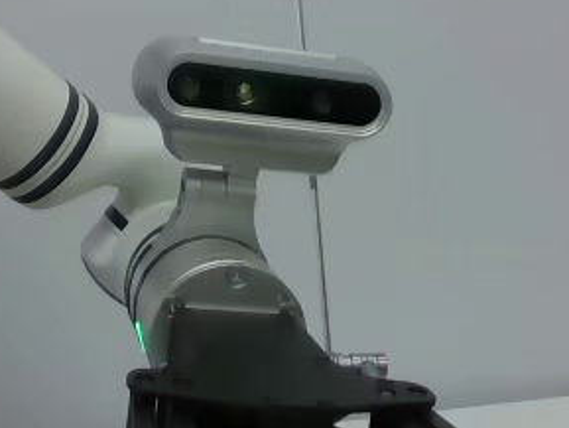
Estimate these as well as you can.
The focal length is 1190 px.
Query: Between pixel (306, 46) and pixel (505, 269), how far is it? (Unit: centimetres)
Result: Roughly 21.8 centimetres in a straight line.
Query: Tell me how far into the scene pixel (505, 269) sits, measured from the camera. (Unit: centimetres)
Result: It's roughly 87.3 centimetres from the lens.
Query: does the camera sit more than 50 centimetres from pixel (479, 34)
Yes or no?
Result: yes
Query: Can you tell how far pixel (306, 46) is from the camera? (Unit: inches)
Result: Approximately 33.1 inches.
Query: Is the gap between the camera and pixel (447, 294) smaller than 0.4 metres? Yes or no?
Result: no
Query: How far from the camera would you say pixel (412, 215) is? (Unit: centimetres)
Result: Estimated at 86.2 centimetres.
